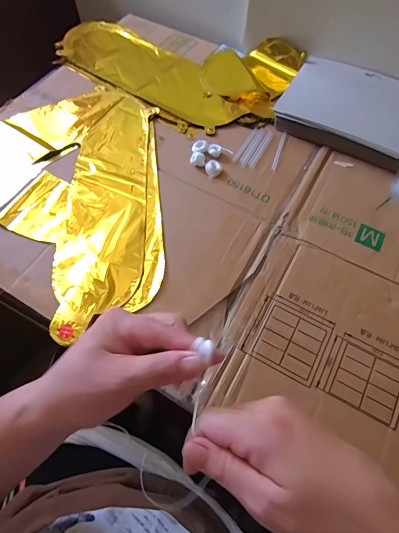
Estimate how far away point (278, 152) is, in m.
0.511
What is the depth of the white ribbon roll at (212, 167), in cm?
48.7
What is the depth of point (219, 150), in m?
0.492
